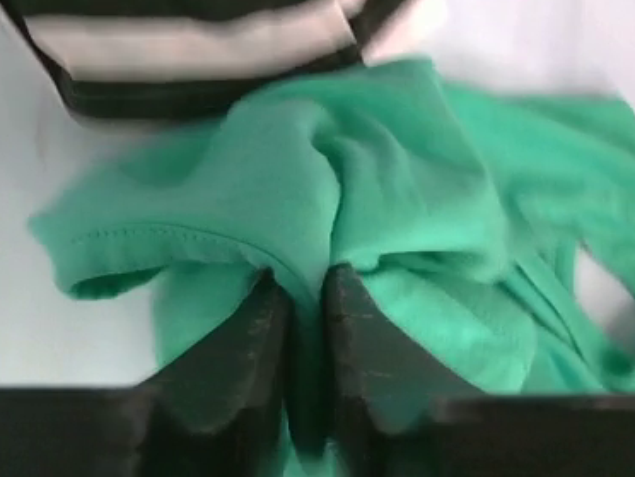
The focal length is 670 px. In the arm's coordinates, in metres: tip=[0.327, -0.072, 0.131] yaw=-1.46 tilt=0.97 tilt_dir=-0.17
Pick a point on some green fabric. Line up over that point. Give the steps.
Green fabric: pixel (463, 197)
Going straight down, the gripper lands at: (195, 252)
Gap right in the image ≈ 0.045 m
Gap up in the image ≈ 0.018 m
Image right, in the arm's axes = (cos(yaw), sin(yaw)) = (cos(-1.46), sin(-1.46)) = (0.111, -0.994)
Image up, in the arm's axes = (-sin(yaw), cos(yaw)) = (0.994, 0.111)
Move = gap right · image right + gap up · image up = 0.045 · (0.111, -0.994) + 0.018 · (0.994, 0.111) = (0.023, -0.043) m
Target = tip + move = (0.327, -0.072) + (0.023, -0.043) = (0.350, -0.115) m
Length of the move = √(0.023² + (-0.043)²) = 0.049 m
Already lined up (within 0.02 m)? 0.049 ≥ 0.02, so no
